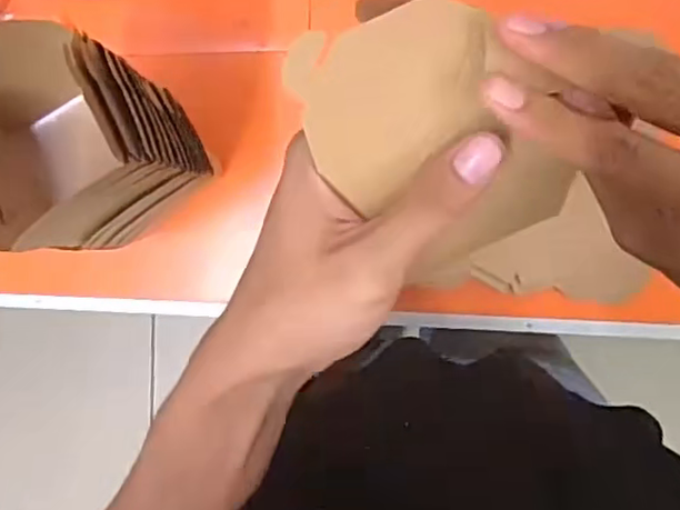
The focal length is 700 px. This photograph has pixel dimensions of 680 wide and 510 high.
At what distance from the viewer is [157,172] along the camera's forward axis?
0.490m

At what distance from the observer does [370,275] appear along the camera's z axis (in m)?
0.263

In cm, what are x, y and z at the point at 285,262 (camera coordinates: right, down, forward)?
(-2.2, 0.1, 27.1)

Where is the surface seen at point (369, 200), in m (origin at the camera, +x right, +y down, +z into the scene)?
(0.011, -0.024, 0.283)

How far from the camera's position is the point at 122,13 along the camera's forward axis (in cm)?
71.2

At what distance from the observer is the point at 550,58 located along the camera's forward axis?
9.78 inches

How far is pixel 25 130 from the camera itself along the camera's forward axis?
49.3 cm

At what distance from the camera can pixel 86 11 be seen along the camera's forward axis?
686mm

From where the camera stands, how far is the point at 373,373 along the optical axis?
53.6 centimetres

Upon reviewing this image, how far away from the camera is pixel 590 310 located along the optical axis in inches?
25.82

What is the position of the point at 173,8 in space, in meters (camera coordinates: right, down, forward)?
(-0.188, -0.278, 0.735)

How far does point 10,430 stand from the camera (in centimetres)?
183.9

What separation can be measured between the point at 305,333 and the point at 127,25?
22.36 inches
